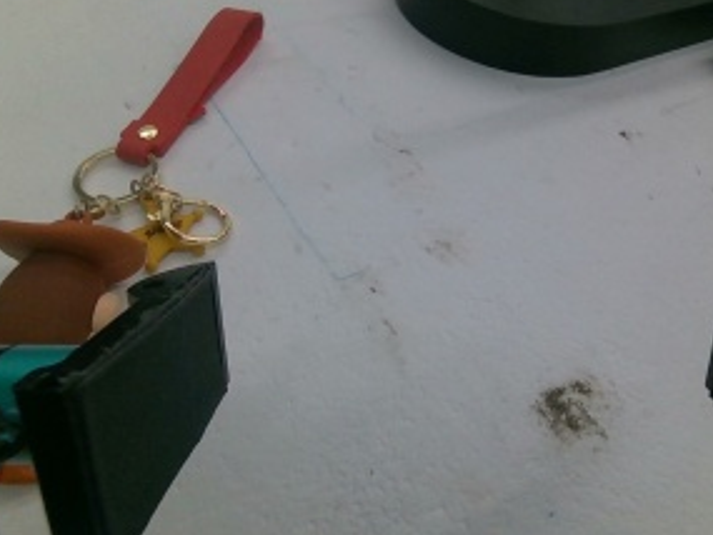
Query: From this vantage point, how far off is the red strap at (183, 86)?
Result: 0.24 m
Query: Is the distance from the camera to the surface at (581, 71) smaller than the distance from the camera to the surface at (8, 226)?
Result: no
Query: Camera-wise, the surface at (273, 43) or the surface at (23, 496), which is closer?
Result: the surface at (23, 496)
Query: What distance separates the surface at (176, 521) from the camera?
Result: 0.15 m
Query: Where along the depth axis is the surface at (186, 78), counting from the camera?
Result: 0.25 m
Query: From this vantage point, how far off is the surface at (496, 88)?
Result: 0.28 m
